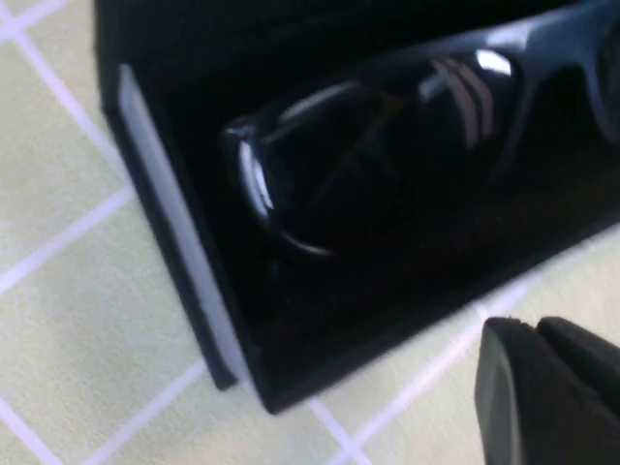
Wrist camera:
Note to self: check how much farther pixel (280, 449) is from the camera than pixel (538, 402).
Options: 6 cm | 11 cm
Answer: 6 cm
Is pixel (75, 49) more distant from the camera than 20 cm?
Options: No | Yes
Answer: No
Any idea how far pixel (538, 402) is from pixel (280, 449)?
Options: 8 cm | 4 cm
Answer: 8 cm
